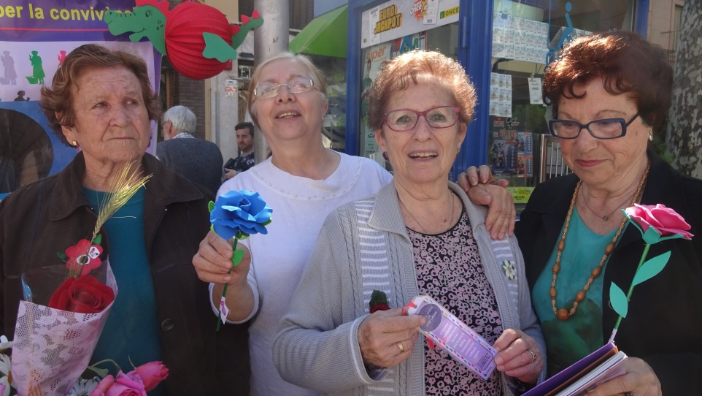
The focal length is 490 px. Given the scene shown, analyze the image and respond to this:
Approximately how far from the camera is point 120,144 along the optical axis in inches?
82.3

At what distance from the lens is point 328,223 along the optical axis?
1.92 m

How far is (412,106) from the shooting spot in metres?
1.93

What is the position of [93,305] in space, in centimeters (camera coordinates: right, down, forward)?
(-70, 29, 133)

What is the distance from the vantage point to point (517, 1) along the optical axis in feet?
12.1

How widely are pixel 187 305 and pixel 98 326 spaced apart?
659mm

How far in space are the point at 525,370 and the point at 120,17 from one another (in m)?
2.52

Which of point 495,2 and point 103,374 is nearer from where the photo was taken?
point 103,374

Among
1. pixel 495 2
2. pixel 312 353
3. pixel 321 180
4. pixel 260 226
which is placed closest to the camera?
pixel 260 226

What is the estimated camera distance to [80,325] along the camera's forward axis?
131cm

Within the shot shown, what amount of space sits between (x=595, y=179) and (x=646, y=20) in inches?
134

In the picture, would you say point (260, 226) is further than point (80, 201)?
No

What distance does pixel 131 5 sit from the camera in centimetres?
278

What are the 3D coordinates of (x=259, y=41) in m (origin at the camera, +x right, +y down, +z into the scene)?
(-0.56, -0.96, 3.01)

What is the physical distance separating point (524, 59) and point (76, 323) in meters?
3.50

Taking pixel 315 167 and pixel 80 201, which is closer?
pixel 80 201

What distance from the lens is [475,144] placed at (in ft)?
12.0

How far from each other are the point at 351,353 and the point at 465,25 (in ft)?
9.22

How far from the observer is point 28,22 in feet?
8.46

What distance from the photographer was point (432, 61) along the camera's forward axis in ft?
6.47

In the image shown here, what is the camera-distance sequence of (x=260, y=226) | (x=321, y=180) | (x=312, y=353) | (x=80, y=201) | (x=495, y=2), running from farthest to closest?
(x=495, y=2) > (x=321, y=180) > (x=80, y=201) > (x=312, y=353) > (x=260, y=226)

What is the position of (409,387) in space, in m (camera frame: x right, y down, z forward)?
(0.20, 0.65, 1.70)

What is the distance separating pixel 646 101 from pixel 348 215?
3.95ft
